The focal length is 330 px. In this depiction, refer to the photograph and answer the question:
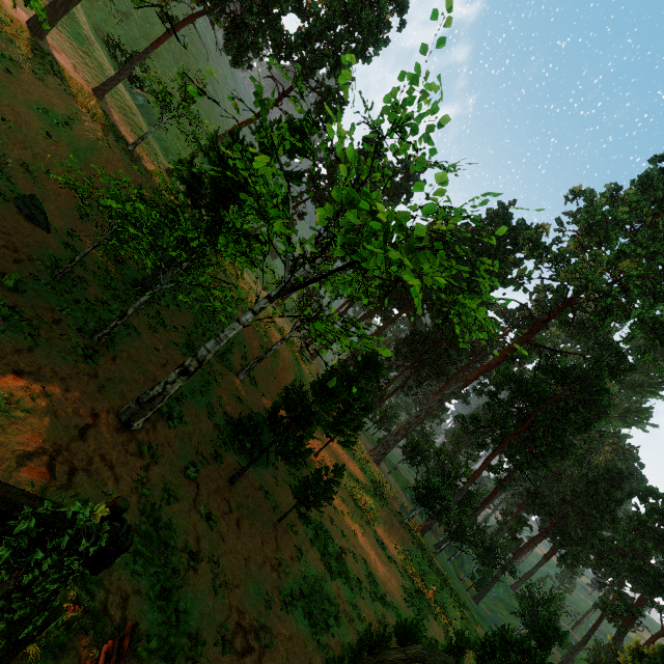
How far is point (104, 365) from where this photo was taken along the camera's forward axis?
37.9ft

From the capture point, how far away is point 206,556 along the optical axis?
984 cm

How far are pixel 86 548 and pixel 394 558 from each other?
26337mm

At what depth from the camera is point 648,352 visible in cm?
3488

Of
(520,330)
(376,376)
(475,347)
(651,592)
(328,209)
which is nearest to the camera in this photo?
(328,209)

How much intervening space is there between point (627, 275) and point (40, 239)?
141 ft

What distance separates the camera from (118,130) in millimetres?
26375

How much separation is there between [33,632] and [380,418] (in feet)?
175

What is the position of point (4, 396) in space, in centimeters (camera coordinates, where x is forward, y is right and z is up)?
(749, -738, -146)

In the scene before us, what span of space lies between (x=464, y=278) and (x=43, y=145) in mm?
45933

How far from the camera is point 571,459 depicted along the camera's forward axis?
40188mm

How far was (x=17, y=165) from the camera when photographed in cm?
1684

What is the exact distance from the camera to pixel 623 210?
3384cm

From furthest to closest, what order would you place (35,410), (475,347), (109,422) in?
(475,347) > (109,422) > (35,410)

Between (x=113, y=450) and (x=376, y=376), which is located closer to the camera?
(x=113, y=450)

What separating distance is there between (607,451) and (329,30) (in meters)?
72.3

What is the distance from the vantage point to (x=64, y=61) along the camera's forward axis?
25.1 metres

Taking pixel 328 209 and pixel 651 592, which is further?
pixel 651 592

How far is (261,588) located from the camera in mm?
10742

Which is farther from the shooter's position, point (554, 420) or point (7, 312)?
point (554, 420)

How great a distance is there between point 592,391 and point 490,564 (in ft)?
77.5

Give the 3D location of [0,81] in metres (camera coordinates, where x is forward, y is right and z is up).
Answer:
(16.84, -16.82, 12.71)

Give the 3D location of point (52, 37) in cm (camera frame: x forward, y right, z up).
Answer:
(2614, -2202, 2316)
